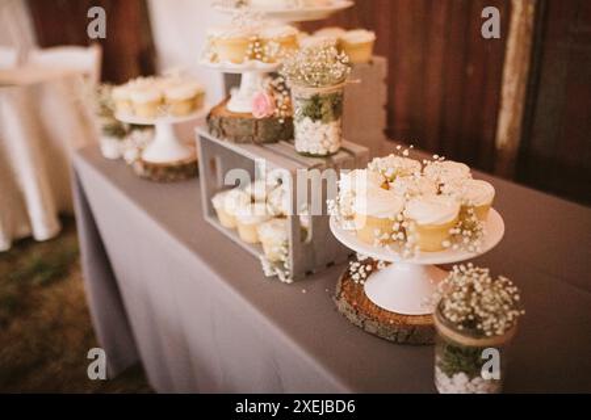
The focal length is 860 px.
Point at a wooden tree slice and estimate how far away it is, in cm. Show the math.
Pixel: (381, 316)
Endpoints: (336, 293), (432, 343)
Size in the image = sqrt((432 - 336)^2 + (343 - 293)^2) = 108 px
True size ≈ 16.8 cm
Distance from the camera = focal length * true size / size in the image = 860 * 16.8 / 108 = 133.8 cm
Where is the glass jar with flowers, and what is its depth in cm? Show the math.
Pixel: (473, 330)
Endpoints: (466, 393), (481, 268)
Size in the image = sqrt((481 - 466)^2 + (393 - 268)^2) = 126 px
True size ≈ 17.1 cm
Distance from the camera = focal length * true size / size in the image = 860 * 17.1 / 126 = 116.7 cm
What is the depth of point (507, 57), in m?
2.04
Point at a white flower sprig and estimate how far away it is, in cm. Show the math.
Pixel: (478, 301)
Endpoints: (437, 288), (523, 314)
Size in the image = sqrt((523 - 437)^2 + (314 - 288)^2) = 90 px
True size ≈ 12.1 cm
Distance from the camera = focal length * true size / size in the image = 860 * 12.1 / 90 = 115.6 cm
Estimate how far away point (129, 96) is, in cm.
198.3
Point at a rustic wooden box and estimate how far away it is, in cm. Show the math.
Pixel: (289, 162)
Endpoints: (197, 137), (350, 251)
Size in the image = sqrt((350 - 197)^2 + (251 - 137)^2) = 191 px
True size ≈ 34.0 cm
Distance from the camera = focal length * true size / size in the image = 860 * 34.0 / 191 = 153.1 cm
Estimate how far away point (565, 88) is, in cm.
194.0
